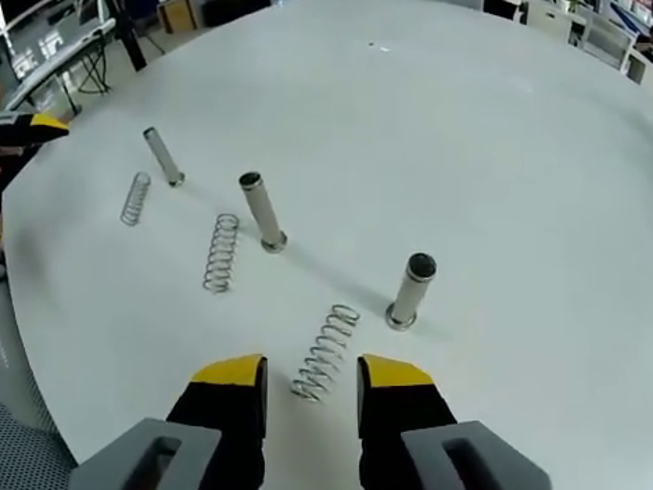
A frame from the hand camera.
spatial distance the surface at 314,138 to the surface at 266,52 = 29 cm.
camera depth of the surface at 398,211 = 19 cm.
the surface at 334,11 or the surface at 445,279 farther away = The surface at 334,11.
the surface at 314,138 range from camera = 24 cm.
